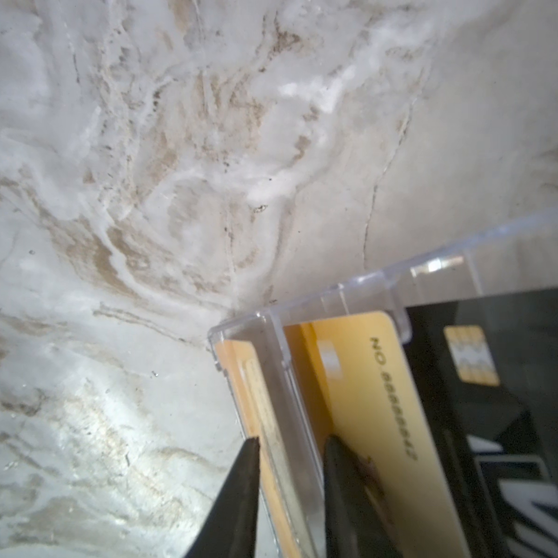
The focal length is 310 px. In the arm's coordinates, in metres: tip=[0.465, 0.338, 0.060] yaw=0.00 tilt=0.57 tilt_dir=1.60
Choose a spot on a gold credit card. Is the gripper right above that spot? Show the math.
Gold credit card: at (349, 363)
Going straight down, the gripper lands at: (296, 416)
Gap right in the image: about 0.014 m
Gap up in the image: about 0.029 m
Image right, in the arm's axes = (cos(yaw), sin(yaw)) = (cos(0.00), sin(0.00)) = (1.000, 0.000)
Image up, in the arm's axes = (-sin(yaw), cos(yaw)) = (0.000, 1.000)
Move = gap right * image right + gap up * image up = 0.014 * (1.000, 0.000) + 0.029 * (0.000, 1.000) = (0.014, 0.029) m
New position = tip + move = (0.465, 0.338) + (0.014, 0.029) = (0.479, 0.367) m
Distance to move = sqrt(0.014^2 + 0.029^2) = 0.032 m
Lined up (within 0.02 m)? 0.032 >= 0.02, so no
